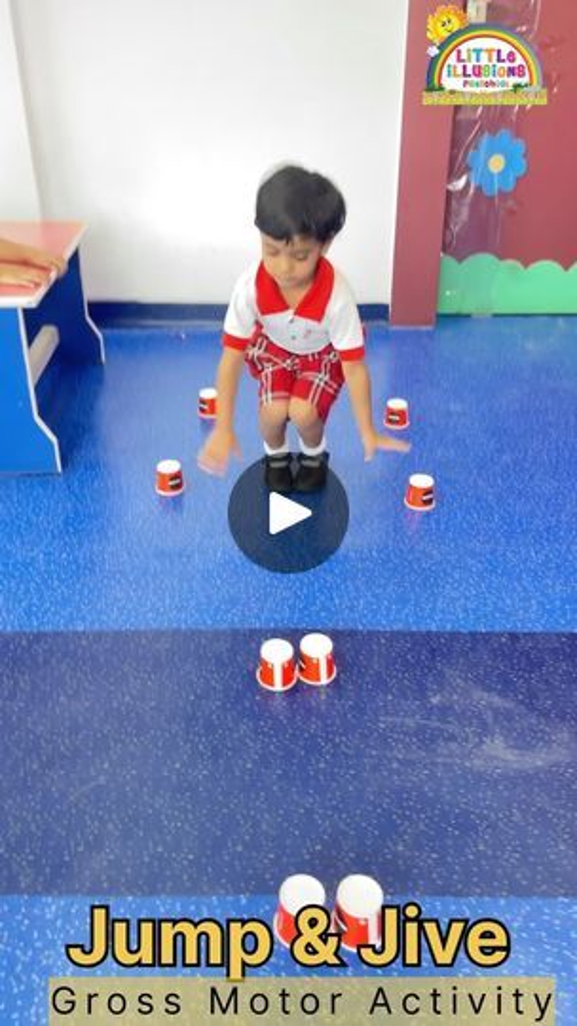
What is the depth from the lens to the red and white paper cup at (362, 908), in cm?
114.1
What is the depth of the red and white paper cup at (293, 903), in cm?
115.0
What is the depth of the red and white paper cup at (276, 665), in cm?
152.9
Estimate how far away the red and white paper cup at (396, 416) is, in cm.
239.3
